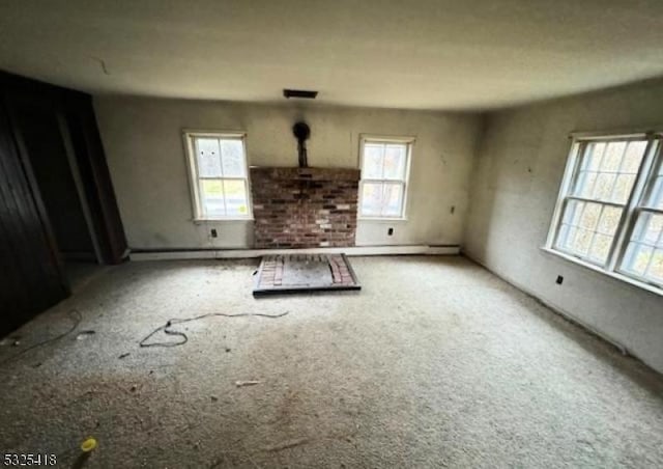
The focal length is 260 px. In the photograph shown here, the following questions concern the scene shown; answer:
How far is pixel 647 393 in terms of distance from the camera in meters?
1.91

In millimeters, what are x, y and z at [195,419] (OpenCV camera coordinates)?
(-861, 1169, 1651)

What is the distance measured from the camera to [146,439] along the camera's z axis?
1.53m

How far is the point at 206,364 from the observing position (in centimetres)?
208

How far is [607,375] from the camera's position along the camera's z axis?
207cm

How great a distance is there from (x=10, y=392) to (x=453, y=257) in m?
5.07

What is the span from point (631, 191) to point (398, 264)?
8.39ft

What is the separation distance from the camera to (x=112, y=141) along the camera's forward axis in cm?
352

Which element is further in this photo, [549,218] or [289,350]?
[549,218]

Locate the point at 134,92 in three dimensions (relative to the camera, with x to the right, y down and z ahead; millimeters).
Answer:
(-2354, -1687, 3115)

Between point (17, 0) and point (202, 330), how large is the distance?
236cm

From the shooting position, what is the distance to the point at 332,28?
1358 mm

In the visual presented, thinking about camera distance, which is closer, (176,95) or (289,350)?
(289,350)

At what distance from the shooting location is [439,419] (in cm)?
168

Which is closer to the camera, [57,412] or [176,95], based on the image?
[57,412]

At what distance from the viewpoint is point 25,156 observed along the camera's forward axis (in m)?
2.54

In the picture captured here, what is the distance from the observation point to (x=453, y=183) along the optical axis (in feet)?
14.1

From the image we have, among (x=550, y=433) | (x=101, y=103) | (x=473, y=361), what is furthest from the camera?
(x=101, y=103)

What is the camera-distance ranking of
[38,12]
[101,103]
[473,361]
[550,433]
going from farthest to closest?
[101,103], [473,361], [550,433], [38,12]

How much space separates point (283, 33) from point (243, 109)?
246 centimetres

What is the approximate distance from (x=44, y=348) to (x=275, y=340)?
1.92 m

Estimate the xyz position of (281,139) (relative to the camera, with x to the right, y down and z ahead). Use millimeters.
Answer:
(-732, -1380, 3803)

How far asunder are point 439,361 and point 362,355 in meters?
0.64
